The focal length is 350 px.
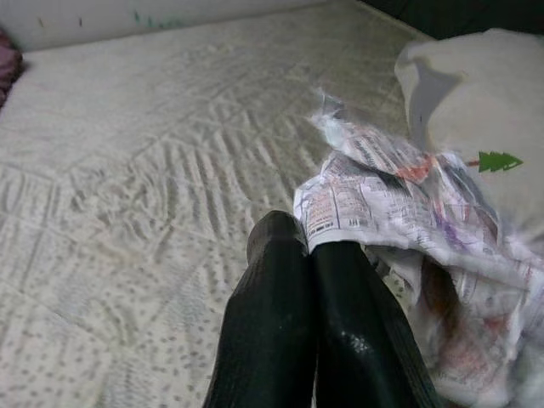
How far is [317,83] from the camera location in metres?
0.872

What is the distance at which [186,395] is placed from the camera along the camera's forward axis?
37.2 cm

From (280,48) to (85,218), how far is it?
0.765 meters

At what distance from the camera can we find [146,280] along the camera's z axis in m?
0.482

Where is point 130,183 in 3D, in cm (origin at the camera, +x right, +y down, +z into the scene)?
(-26.1, -3.5, 63.7)

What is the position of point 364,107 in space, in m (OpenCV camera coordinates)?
(0.210, -0.215, 0.781)

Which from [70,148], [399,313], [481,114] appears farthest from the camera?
[70,148]

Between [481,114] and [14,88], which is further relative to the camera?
[14,88]

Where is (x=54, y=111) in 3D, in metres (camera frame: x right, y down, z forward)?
(-0.539, -0.225, 0.855)

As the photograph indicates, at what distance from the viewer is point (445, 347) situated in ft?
0.340

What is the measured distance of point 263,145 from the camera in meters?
0.694

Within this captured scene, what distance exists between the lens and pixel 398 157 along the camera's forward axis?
0.414 ft

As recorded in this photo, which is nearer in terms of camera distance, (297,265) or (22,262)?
(297,265)

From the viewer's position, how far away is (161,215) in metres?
0.571

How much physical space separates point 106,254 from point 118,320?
119mm

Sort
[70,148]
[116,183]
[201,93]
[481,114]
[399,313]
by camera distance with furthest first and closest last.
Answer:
[201,93] > [70,148] > [116,183] > [481,114] > [399,313]

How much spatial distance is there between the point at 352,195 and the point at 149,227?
1.665 feet

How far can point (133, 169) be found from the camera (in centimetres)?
66.6

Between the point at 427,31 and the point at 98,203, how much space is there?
1.021 metres

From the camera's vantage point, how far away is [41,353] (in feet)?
1.378

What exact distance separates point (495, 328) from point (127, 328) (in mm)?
432

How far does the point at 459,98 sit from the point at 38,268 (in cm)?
67.7

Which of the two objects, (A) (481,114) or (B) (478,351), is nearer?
(B) (478,351)
